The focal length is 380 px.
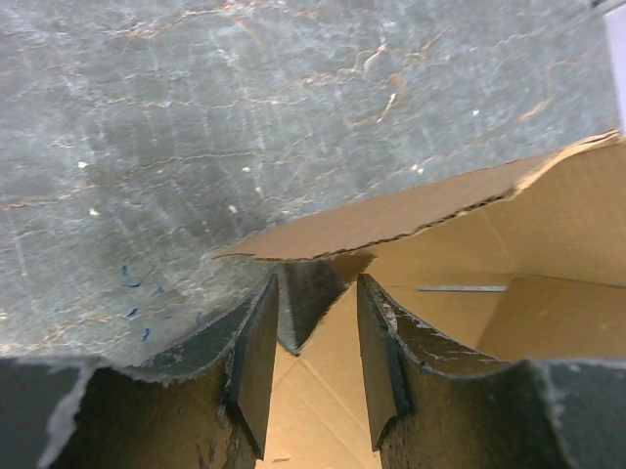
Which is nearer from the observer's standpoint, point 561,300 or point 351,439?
point 561,300

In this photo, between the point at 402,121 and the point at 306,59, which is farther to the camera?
the point at 402,121

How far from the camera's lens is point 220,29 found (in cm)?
23.2

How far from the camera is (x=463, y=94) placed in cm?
36.0

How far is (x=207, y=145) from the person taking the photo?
0.730 ft

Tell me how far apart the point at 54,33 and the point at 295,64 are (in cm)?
13.8

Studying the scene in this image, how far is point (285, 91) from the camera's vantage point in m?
0.254

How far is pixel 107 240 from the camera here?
0.190 meters

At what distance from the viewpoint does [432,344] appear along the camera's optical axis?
0.267ft

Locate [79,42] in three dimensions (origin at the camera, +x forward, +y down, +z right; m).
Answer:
(0.190, -0.097, -0.121)

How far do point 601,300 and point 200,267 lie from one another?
0.613 ft

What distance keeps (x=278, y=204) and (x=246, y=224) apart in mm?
25

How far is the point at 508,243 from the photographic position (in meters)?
0.157

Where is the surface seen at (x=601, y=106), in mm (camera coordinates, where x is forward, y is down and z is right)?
(534, -180, 399)

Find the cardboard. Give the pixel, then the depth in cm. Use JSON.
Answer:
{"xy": [548, 245], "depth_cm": 14.7}

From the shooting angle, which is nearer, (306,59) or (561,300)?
(561,300)

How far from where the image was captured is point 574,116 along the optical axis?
487mm

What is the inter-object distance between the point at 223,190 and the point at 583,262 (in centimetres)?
18.1
